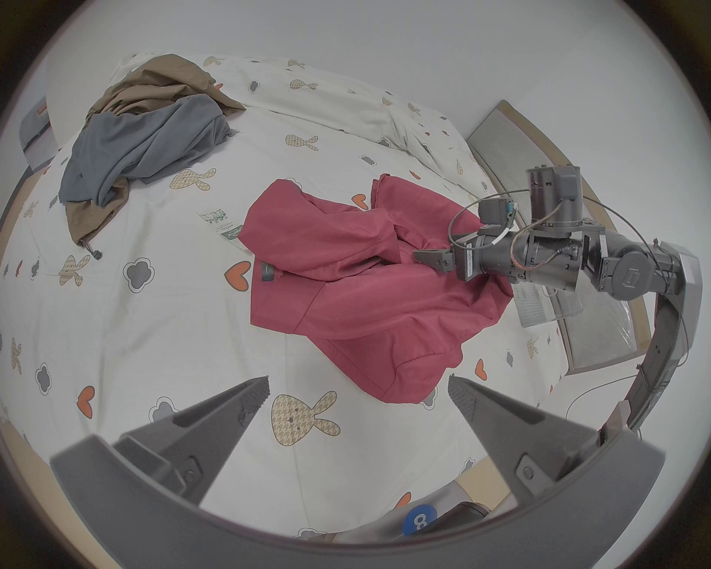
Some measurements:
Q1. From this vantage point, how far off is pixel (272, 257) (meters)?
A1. Approx. 0.199 m.

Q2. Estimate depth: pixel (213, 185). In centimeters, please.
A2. Approx. 25.5 cm.

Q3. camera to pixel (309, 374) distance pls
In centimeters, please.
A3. Approx. 21.3 cm.

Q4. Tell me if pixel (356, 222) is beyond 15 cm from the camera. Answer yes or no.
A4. Yes.

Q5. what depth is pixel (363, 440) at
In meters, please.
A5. Approx. 0.201 m.

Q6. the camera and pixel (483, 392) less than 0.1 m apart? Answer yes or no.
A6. Yes.

